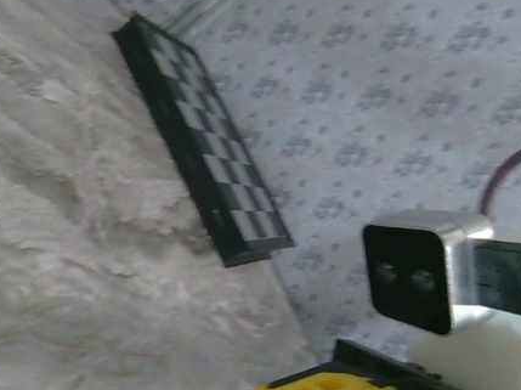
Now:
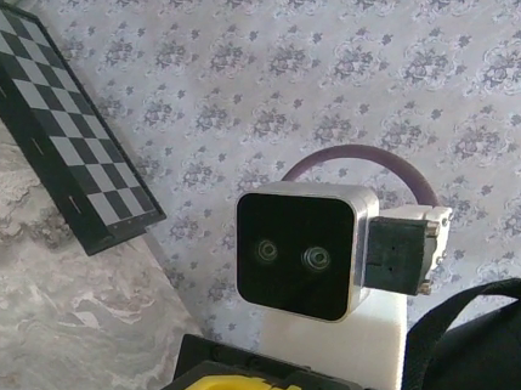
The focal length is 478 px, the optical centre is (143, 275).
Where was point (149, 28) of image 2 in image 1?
[299, 66]
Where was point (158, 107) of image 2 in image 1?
[297, 141]
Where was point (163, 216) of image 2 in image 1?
[291, 244]
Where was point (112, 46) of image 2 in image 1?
[258, 81]
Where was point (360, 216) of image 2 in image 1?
moved
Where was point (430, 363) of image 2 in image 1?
moved
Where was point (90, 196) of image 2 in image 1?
[233, 212]
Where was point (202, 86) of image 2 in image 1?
[345, 124]
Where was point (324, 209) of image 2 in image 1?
moved
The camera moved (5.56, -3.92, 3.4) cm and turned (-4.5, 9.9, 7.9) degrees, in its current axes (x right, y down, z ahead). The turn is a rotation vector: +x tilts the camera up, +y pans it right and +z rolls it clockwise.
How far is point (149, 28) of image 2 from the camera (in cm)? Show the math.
Match in image 1: (299, 66)
Lens distortion: small
Corrected for the turn = (299, 66) rotated by (4.5, -9.9, -7.9) degrees = (184, 14)
Disparity in x = 184 − 149 = 35 px
Pixels from centre = 184 − 143 = 41 px
Depth = (focal length × move right − pixels from centre × move ahead) ÷ disparity = (478 × 5.56 − 41 × 3.4) ÷ 35 = (2657.68 − 139.4) ÷ 35 = 2518.28 ÷ 35 = 72.0 cm
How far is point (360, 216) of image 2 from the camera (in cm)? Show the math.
Match in image 1: it moved, so can't triangulate
Estimated depth ≈ 14.3 cm
